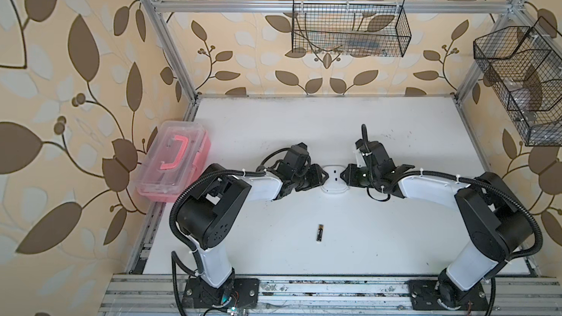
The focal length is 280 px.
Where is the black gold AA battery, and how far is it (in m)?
(320, 231), 0.853 m
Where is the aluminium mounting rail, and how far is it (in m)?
(122, 295), 0.762 m
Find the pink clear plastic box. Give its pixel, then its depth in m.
(179, 151), 0.912 m
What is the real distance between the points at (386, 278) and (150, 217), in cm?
77.8
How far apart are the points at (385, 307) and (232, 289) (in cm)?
40.2
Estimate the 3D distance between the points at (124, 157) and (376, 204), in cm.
73.2
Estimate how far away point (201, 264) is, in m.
0.57
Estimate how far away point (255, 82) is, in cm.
121.3
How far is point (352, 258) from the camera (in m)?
0.82
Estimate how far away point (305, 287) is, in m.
0.77
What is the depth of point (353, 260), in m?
0.83
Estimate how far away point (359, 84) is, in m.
1.22
